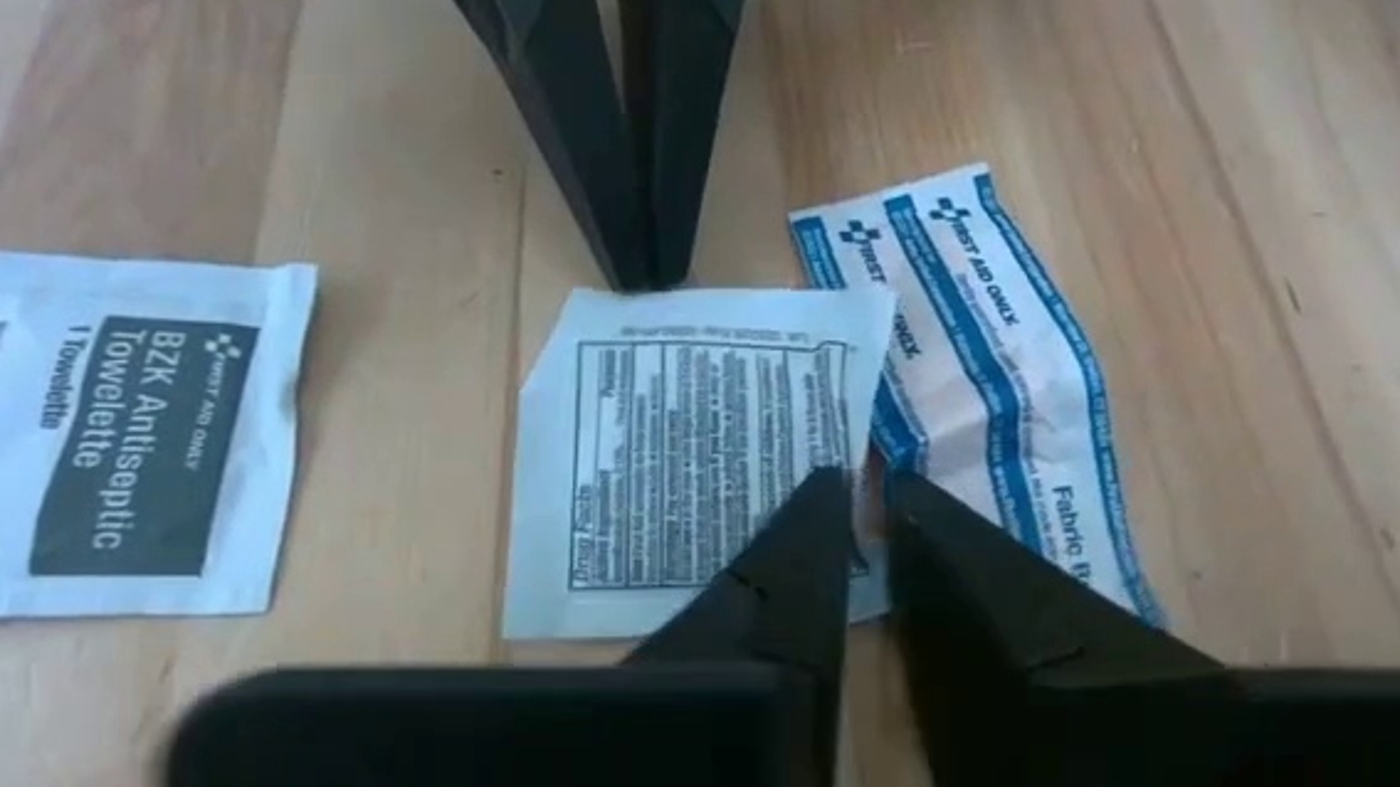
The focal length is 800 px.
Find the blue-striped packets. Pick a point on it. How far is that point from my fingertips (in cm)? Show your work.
Where the fingertips would meet: pixel (869, 496), depth ≈ 10.9 cm
Blue-striped packets: pixel (1008, 386), depth ≈ 12.0 cm
Ahead = object depth - fingertip depth = 12.0 - 10.9 = 1.1 cm
Right of the fingertips ≈ 2.2 cm
Down from the fingertips ≈ -1.5 cm
Total distance = sqrt(ahead^2 + right^2 + down^2) = sqrt(1.1^2 + 2.2^2 + (-1.5)^2) = 2.9 cm
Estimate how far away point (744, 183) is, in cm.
13.4
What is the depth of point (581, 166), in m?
0.11
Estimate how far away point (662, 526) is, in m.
0.11
